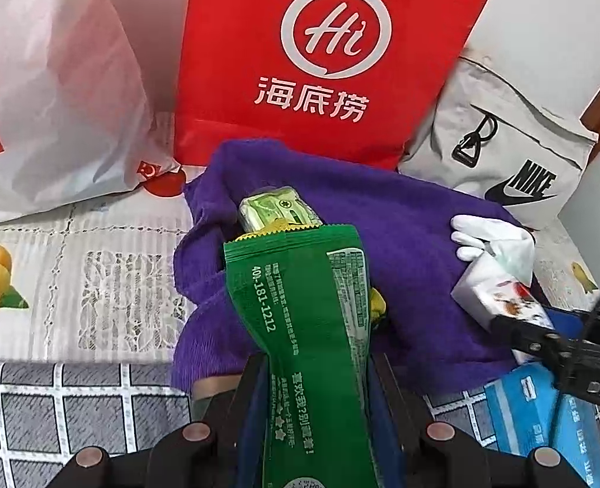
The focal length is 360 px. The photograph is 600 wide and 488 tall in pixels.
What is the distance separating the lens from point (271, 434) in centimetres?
10.2

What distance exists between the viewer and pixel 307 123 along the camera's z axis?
0.31m

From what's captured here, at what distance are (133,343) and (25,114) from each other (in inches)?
6.39

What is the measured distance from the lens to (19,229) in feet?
0.76

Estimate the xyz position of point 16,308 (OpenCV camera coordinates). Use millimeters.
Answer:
(-203, 41, 195)

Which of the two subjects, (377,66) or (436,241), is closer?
(377,66)

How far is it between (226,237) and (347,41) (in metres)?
0.18

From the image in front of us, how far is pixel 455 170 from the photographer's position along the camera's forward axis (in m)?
0.37

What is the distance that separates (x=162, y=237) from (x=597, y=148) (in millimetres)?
800

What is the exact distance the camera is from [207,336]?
0.19 metres

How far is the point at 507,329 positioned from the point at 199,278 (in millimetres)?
195

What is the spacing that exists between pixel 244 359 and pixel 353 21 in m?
0.25

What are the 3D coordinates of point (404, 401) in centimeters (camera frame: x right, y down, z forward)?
(2.7, 4.0, 8.4)

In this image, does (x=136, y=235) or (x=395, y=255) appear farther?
(x=395, y=255)

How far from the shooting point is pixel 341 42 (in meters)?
0.25

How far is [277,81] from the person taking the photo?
27.5 centimetres

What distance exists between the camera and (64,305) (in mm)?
212

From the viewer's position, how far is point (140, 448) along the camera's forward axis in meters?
0.16

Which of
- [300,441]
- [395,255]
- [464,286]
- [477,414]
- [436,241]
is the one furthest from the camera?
[436,241]

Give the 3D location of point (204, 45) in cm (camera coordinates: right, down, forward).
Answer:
(-7.4, -15.4, 24.2)

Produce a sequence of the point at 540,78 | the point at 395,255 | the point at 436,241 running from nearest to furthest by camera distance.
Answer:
the point at 395,255, the point at 436,241, the point at 540,78

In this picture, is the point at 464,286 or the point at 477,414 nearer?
the point at 477,414
